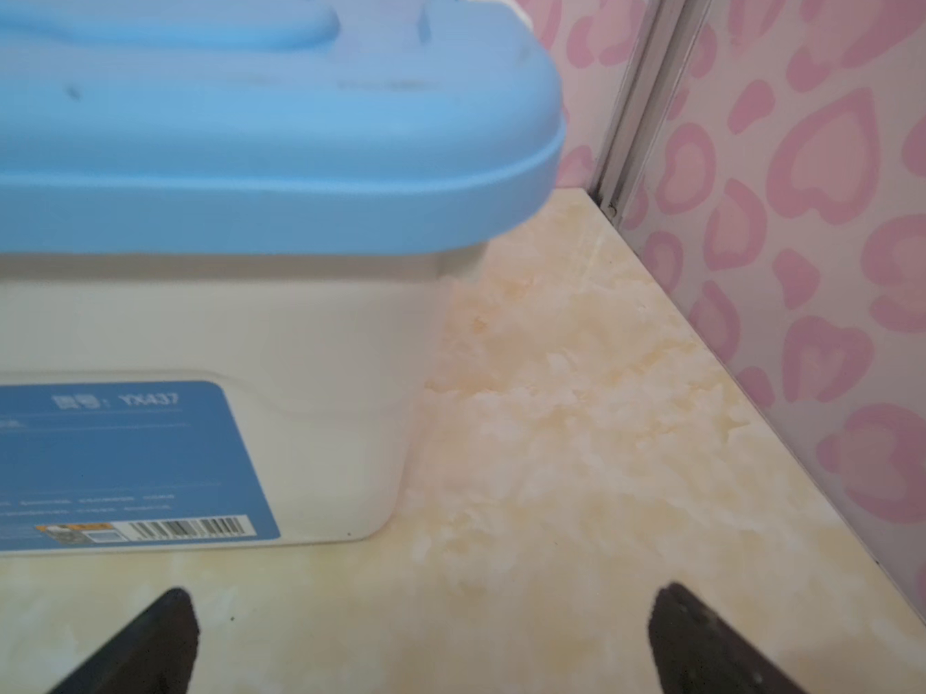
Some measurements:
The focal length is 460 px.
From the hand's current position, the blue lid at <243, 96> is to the left.
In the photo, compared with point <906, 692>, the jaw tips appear higher.
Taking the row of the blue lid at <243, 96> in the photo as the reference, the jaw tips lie below it.
